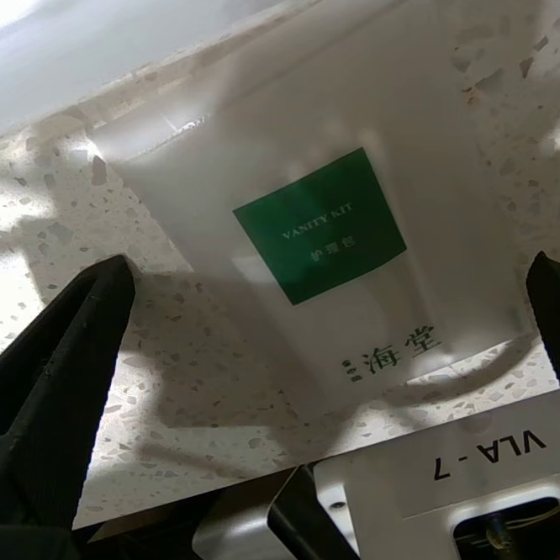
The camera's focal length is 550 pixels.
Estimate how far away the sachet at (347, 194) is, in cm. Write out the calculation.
True span ≈ 6.6 cm
Endpoints: (189, 263), (469, 142)
Apparent span = sqrt((469 - 189)^2 + (263 - 142)^2) = 305 px
Distance = focal length * true span / apparent span = 550 * 6.6 / 305 = 11.9 cm
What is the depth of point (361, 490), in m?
0.306
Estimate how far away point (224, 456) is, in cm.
17.4
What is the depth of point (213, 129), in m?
0.106
